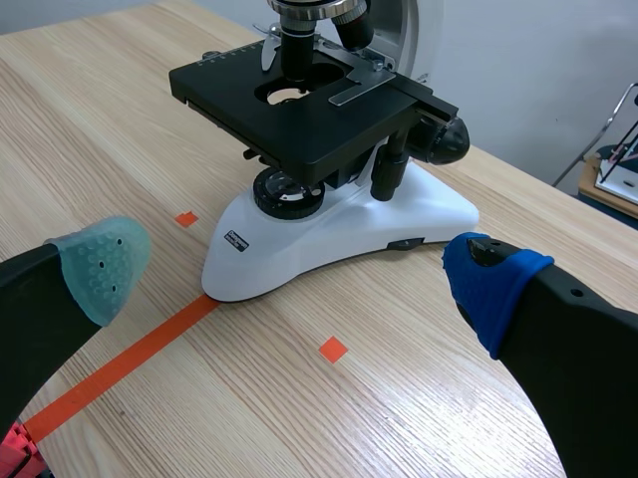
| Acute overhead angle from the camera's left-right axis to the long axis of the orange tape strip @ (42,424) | 48 degrees |
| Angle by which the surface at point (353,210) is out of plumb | 57 degrees |
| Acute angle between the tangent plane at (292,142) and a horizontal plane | 2 degrees |
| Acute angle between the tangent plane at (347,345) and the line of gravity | 90 degrees |
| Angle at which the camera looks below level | 49 degrees |
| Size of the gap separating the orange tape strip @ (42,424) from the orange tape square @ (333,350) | 0.104 metres |
